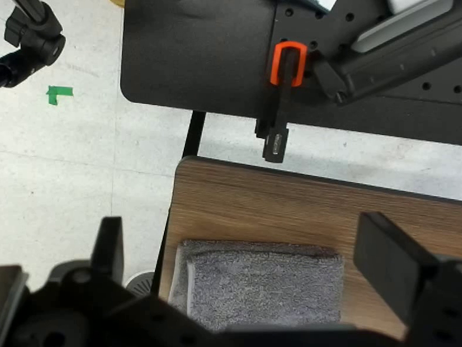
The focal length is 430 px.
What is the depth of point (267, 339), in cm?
9.2
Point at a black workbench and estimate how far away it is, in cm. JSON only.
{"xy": [198, 48], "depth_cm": 41.9}
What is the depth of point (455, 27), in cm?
33.2
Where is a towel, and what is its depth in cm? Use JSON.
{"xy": [269, 284], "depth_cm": 46.9}
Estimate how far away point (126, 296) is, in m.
0.100
